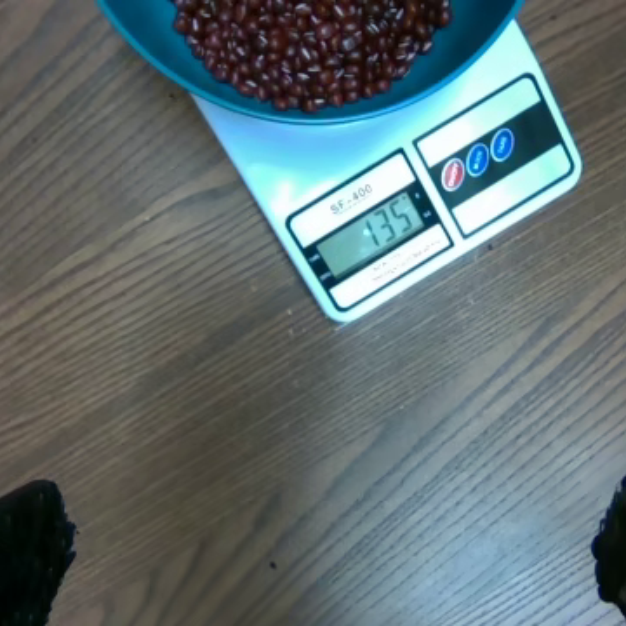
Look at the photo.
> wrist view, how much up or down to line the jaws with the blue scoop at column 473, row 37 in inches?
2.9 in up
